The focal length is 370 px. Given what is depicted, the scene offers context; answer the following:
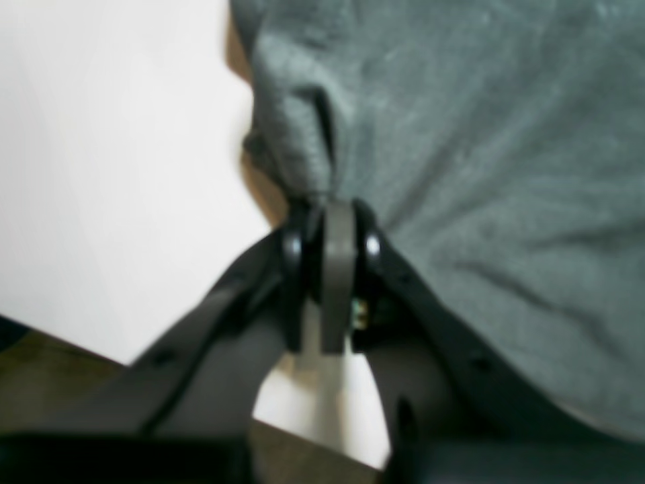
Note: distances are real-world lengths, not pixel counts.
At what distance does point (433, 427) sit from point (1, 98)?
156 millimetres

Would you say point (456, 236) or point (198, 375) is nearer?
point (198, 375)

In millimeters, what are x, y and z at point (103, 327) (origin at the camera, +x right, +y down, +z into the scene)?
(-73, 28, 120)

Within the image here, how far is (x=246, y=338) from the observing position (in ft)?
0.260

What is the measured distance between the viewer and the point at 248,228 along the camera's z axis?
0.112m

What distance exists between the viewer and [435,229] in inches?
5.13

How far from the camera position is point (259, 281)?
0.086 meters

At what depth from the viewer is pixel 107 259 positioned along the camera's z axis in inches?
4.62

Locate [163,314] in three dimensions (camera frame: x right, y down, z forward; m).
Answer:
(-0.051, 0.024, 0.118)

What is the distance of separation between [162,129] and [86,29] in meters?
0.037

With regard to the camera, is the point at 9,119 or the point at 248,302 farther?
the point at 9,119

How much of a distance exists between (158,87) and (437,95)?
9.3cm

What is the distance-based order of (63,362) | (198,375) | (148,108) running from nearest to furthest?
(198,375) → (148,108) → (63,362)

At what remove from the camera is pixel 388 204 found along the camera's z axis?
0.422 feet

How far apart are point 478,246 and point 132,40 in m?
0.130

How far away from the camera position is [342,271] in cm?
9.4

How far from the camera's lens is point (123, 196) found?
0.374 ft

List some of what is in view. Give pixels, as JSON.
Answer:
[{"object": "t-shirt", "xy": [523, 168]}]
